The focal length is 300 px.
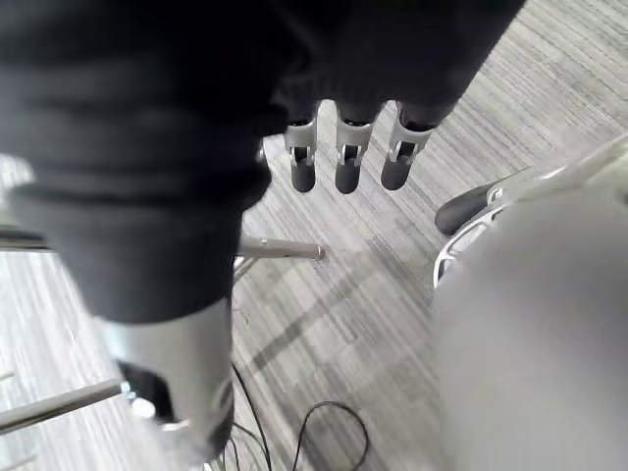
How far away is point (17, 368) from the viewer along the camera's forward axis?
1.23m

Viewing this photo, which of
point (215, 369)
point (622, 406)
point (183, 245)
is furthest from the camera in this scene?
point (622, 406)

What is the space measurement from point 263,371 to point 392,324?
0.36 metres

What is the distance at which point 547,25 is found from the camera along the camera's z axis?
505 mm

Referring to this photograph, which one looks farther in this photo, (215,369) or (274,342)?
(274,342)

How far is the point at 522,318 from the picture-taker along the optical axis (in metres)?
0.19

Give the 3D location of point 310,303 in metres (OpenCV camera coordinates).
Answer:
(0.011, 0.133, 0.706)

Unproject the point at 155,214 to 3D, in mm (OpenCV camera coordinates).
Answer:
(-27, -6, 54)

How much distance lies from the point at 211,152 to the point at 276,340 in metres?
0.74

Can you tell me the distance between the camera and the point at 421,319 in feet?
1.94

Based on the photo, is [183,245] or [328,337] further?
[328,337]

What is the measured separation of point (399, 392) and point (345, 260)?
0.29m

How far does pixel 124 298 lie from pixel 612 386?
0.22m

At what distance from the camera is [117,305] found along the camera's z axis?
2.57 inches

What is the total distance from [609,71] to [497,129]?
6.95 inches

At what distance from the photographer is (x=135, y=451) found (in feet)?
3.17

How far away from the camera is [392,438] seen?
60.6 centimetres

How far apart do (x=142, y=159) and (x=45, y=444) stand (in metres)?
1.76

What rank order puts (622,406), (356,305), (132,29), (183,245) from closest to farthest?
(132,29) → (183,245) → (622,406) → (356,305)

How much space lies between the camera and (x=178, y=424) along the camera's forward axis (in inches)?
3.98

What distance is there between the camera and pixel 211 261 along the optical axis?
0.07 m

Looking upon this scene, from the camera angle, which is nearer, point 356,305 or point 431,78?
point 431,78

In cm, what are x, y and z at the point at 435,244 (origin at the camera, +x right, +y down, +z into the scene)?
(25.3, -0.6, 58.3)
